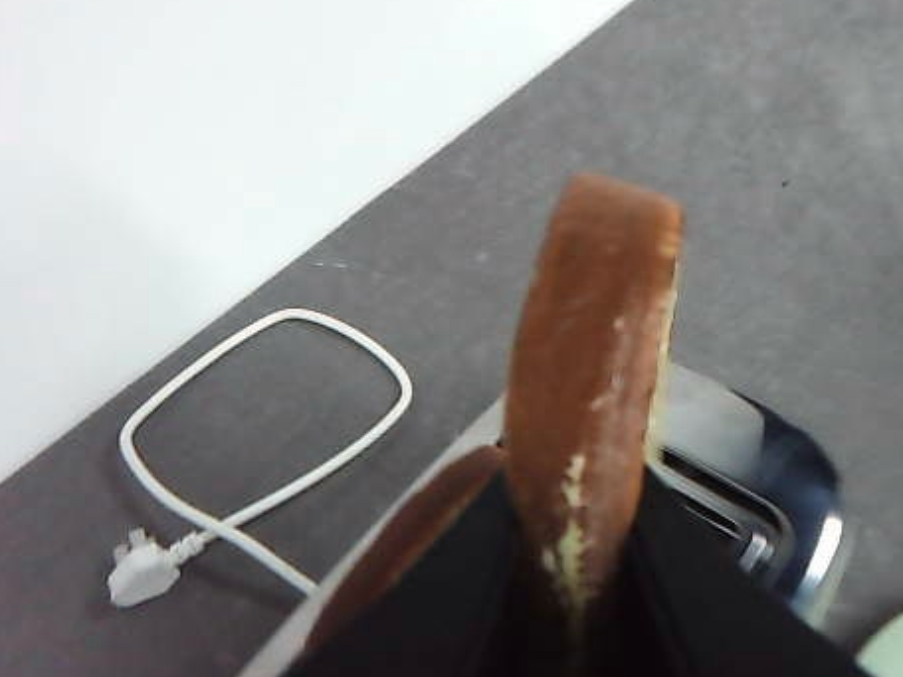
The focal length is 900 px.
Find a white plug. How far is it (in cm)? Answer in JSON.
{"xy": [145, 573], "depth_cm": 53.1}
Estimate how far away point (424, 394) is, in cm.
63.1
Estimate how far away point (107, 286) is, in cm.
62.3
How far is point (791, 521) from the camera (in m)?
0.334
